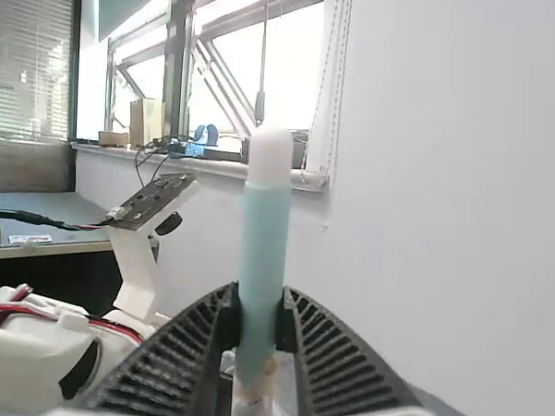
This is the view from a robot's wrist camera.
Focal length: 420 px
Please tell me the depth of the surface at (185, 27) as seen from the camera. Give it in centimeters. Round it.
~166 centimeters.

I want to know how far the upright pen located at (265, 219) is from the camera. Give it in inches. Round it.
~4 inches.

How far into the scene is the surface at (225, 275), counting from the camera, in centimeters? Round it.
~107 centimeters.

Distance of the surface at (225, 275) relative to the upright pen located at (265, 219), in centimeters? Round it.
~99 centimeters.

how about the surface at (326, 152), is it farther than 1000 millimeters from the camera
Nope.

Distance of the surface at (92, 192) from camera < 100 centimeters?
Nope.

